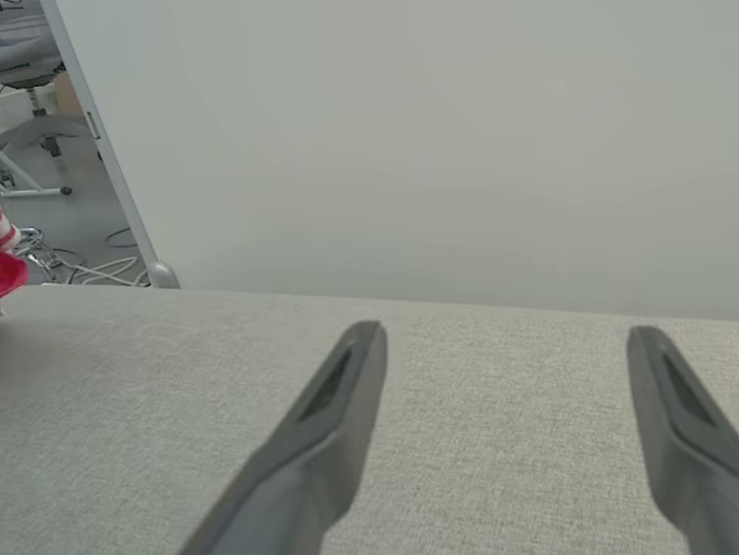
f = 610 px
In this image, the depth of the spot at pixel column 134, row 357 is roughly 42.3 centimetres.
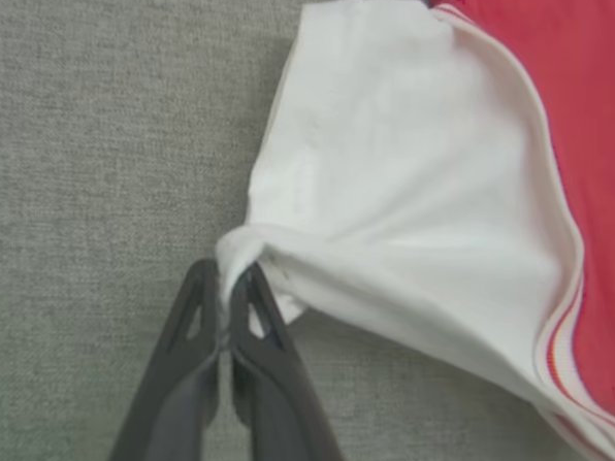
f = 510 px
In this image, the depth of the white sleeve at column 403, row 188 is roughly 14.9 centimetres.
